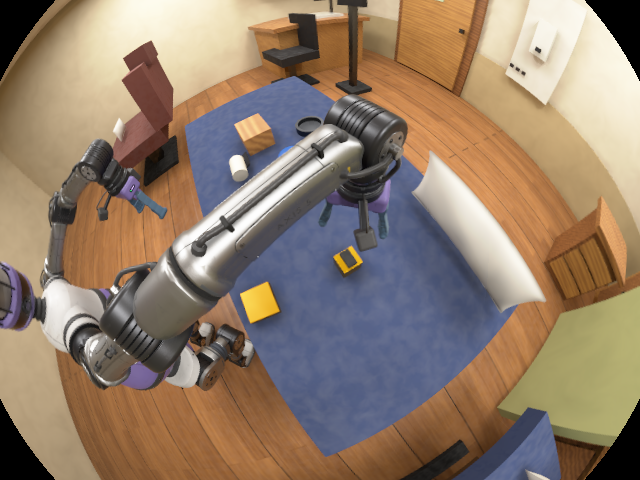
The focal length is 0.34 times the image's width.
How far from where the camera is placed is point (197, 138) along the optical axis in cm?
102.7

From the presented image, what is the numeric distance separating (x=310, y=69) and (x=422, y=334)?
361.1cm

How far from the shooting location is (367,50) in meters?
3.203

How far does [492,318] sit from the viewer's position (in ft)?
1.762

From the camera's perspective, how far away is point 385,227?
359 millimetres

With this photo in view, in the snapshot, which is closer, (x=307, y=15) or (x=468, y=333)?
(x=468, y=333)

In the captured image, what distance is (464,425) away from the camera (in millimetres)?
870

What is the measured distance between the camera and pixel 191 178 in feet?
6.354

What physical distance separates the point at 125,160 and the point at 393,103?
3.097m

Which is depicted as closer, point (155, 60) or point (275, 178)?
point (275, 178)

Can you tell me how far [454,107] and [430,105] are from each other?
426 mm

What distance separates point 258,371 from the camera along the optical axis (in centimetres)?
119.1

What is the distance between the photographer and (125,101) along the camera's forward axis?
209.2 centimetres

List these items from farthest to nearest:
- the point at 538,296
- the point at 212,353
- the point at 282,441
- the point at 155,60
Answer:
the point at 155,60
the point at 282,441
the point at 212,353
the point at 538,296

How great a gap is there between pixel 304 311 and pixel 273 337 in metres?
0.125

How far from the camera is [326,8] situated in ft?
8.112

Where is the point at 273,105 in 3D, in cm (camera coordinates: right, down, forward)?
(-27.3, -79.0, 107.5)

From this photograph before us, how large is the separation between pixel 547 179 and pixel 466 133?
1416 mm

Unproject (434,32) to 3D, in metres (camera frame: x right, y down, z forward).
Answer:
(1.694, -3.069, 1.780)

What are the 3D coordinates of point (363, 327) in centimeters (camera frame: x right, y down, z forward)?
(12.6, 25.4, 58.2)

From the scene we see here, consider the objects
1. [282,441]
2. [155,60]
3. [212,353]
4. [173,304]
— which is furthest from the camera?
[155,60]

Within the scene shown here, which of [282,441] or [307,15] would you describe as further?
[307,15]

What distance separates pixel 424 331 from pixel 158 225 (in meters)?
2.306
